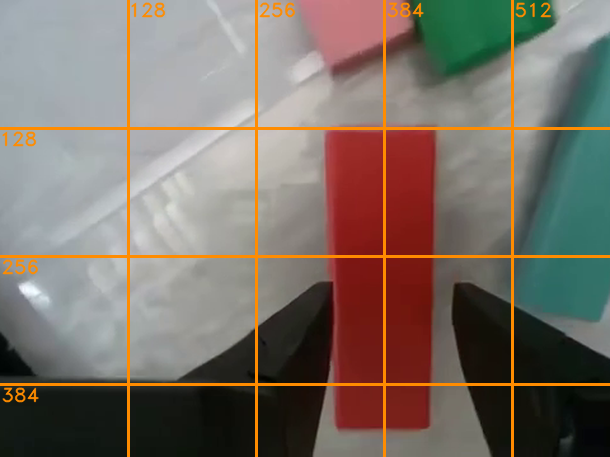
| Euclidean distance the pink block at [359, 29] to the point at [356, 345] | 8.3cm |
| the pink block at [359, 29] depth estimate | 10.1cm |
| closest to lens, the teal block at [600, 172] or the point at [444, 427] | The teal block at [600, 172] |
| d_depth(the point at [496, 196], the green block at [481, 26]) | 3.0cm |
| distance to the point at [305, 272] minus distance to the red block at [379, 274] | 2.3cm |
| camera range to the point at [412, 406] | 11.7cm |
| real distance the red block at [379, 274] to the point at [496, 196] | 4.6cm |
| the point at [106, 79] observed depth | 12.8cm |
